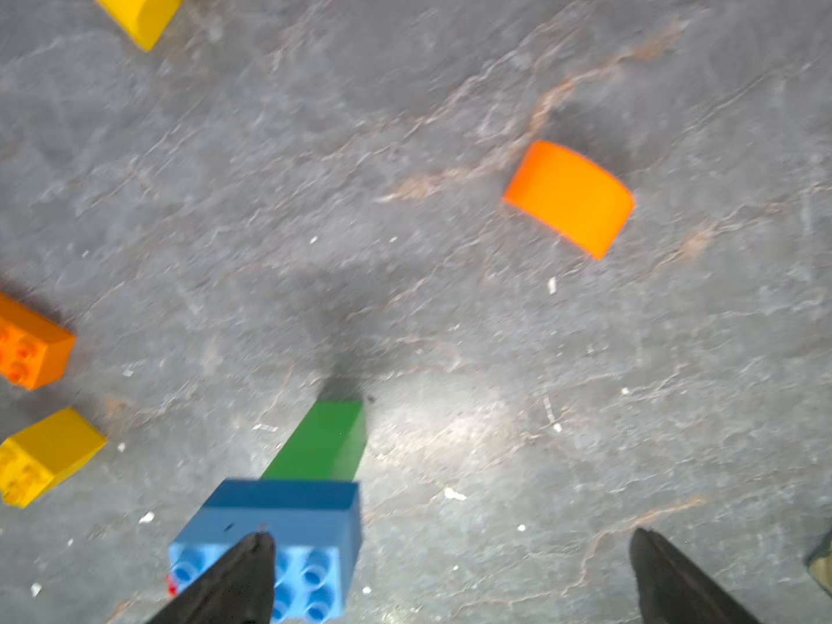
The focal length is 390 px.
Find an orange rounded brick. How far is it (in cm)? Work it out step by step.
Location: (561, 189)
Endpoints: (521, 164), (621, 227)
Size in pixels = sqrt((621 - 521)^2 + (227 - 164)^2) = 118 px
Actual size ≈ 6.0 cm
Depth = focal length * actual size / size in pixels = 390 * 6.0 / 118 = 19.8 cm
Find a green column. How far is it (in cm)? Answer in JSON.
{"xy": [323, 449], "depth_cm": 20.5}
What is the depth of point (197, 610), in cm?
6.9
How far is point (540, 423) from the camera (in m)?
0.260
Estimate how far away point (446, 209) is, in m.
0.225
